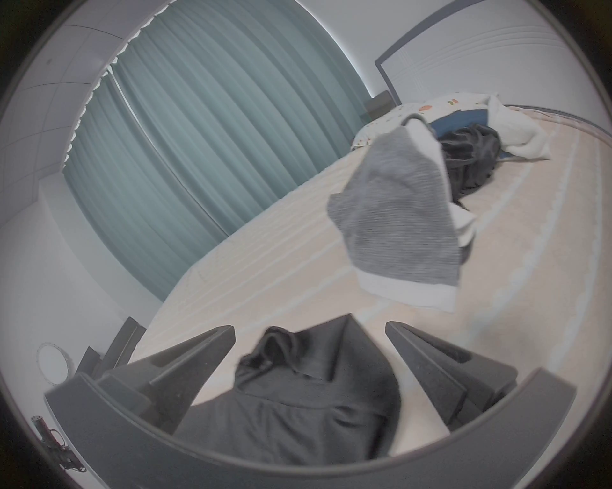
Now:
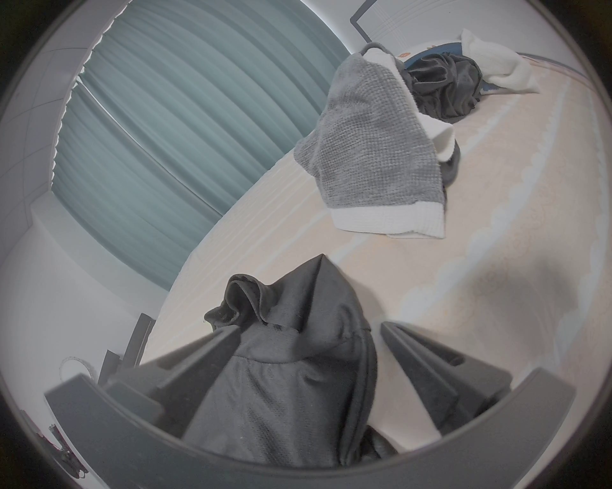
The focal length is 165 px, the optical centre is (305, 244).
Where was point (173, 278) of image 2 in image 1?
[169, 289]
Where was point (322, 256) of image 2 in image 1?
[350, 315]
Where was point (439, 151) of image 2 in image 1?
[461, 239]
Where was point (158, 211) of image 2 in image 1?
[165, 219]
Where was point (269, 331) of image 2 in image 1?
[298, 379]
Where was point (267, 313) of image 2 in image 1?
[298, 364]
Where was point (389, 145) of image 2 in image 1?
[423, 232]
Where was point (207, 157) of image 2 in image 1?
[222, 175]
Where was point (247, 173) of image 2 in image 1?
[258, 198]
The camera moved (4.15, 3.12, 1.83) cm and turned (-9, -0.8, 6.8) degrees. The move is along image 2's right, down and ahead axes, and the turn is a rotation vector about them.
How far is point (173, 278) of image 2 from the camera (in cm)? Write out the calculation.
In image 1: (169, 289)
Lens distortion: too large to triangulate
Depth by eye ≈ 183.7 cm
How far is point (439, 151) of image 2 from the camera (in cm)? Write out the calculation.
In image 1: (461, 239)
Lens distortion: too large to triangulate
Depth by eye ≈ 9.4 cm
